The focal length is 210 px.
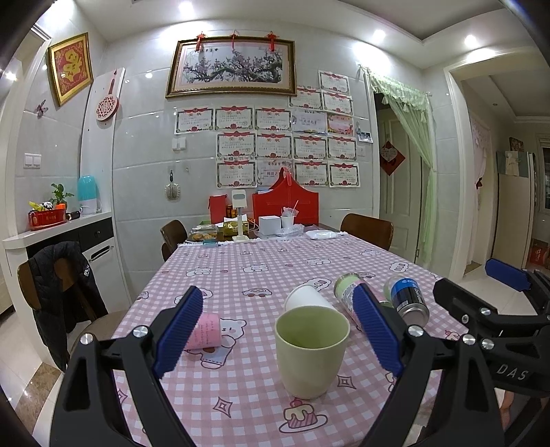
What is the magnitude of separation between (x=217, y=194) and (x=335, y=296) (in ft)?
3.790

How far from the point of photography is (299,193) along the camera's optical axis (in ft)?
4.201

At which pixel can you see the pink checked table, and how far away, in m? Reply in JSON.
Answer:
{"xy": [248, 279], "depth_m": 0.559}

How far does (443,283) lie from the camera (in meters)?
0.102

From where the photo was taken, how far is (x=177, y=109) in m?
1.195

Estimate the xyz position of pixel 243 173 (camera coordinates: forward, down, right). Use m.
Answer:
(1.390, -0.384, -0.224)

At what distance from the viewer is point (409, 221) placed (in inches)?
83.14

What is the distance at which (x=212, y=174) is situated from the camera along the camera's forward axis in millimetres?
1347

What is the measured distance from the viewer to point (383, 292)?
0.412 metres

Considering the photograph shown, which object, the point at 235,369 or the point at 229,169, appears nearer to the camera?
the point at 235,369

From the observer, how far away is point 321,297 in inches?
13.50

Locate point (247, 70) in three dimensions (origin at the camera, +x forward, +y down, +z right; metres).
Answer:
(1.222, -1.169, -0.213)

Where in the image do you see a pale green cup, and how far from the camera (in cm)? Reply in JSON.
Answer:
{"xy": [311, 351], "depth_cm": 16.6}

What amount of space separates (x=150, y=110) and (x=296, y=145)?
3.661 ft

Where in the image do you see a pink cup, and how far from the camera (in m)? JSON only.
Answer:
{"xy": [205, 332], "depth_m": 0.271}

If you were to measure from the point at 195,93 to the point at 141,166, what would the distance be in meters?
0.639

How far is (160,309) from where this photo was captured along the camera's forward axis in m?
0.384

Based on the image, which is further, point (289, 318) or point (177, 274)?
point (177, 274)

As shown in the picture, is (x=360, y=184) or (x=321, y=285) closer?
(x=321, y=285)

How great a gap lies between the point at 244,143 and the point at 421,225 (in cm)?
202.8
